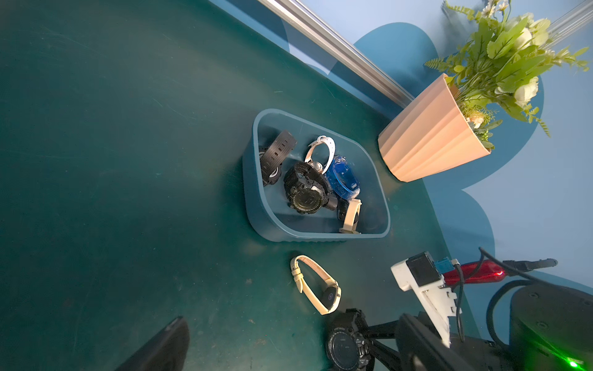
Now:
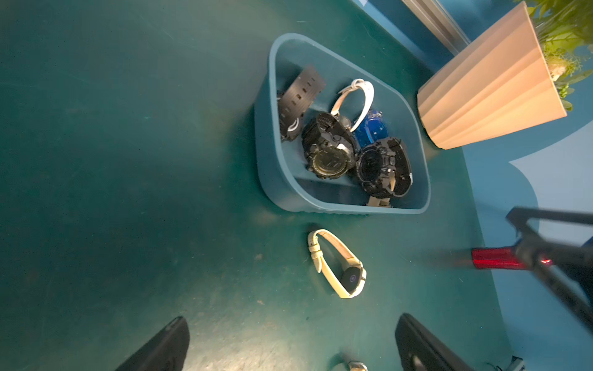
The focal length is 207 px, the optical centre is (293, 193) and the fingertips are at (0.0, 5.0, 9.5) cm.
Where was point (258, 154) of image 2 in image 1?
[246, 196]
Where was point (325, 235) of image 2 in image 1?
[304, 260]
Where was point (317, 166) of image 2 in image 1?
[296, 204]
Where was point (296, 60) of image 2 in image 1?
[274, 125]
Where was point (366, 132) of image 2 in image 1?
[334, 173]
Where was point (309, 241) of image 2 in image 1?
[291, 266]
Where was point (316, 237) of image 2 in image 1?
[297, 262]
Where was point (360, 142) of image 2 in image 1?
[330, 182]
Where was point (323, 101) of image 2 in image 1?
[298, 152]
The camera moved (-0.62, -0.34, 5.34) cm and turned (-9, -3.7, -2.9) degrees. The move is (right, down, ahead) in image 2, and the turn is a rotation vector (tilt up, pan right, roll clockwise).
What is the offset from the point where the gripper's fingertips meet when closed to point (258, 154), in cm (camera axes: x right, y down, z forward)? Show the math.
In image 1: (246, 196)
Lens distortion: small
Without the rotation = (246, 196) rotated by (9, 3.7, 2.9) degrees = (260, 161)
Parallax in y = 161 - 154 = 7 px, too small to triangulate
Depth by eye ≈ 20.1 cm
Right of the camera ≈ -3.4 cm
Down from the camera ≈ -3.6 cm
From the fingertips = (right, down, depth) - fingertips = (-3.4, -3.6, 20.1) - (0.0, 5.0, 9.5) = (-3.4, -8.6, 10.6) cm
Would the fingertips close on that exact spot? no
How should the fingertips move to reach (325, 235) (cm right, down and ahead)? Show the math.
In image 1: (304, 260)
Lens distortion: small, but non-square pixels can throw off triangulation
Depth by eye ≈ 23.9 cm
Right of the camera ≈ 3.6 cm
Down from the camera ≈ 4.5 cm
From the fingertips = (right, down, depth) - fingertips = (3.6, 4.5, 23.9) - (0.0, 5.0, 9.5) = (3.6, -0.5, 14.4) cm
Would the fingertips close on that exact spot? no
